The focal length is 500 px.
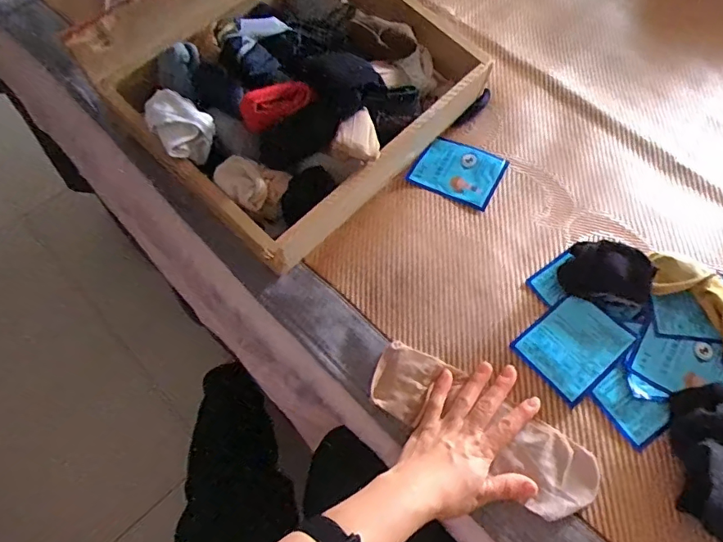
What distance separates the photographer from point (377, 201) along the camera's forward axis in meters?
0.626

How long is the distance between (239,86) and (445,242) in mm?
296

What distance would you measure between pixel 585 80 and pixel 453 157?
244mm

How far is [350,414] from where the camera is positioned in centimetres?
53.8

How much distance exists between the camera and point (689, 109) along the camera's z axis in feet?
2.187

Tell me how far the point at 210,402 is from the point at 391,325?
42.2 centimetres

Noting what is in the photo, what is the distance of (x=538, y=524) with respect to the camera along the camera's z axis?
0.453 m

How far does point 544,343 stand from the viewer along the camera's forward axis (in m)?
0.519

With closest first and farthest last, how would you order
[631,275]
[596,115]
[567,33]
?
[631,275] → [596,115] → [567,33]

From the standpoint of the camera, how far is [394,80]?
602 millimetres

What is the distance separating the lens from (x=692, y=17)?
0.807 metres

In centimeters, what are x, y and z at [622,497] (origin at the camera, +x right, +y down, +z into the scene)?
(24.4, 21.1, 44.6)

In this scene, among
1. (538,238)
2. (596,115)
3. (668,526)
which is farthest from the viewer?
(596,115)

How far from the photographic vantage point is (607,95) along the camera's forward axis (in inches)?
26.59

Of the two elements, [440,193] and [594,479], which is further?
[440,193]

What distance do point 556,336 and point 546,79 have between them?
1.290 feet

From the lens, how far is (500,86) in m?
0.688

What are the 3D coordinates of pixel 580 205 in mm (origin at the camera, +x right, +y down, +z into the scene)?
(274, -82, 600)

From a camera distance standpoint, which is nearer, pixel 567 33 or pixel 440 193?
pixel 440 193

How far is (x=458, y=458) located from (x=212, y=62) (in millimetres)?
522

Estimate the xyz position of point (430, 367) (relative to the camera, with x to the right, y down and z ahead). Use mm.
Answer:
(74, 102, 524)

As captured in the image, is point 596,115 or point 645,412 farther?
point 596,115

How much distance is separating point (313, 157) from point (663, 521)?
0.510m
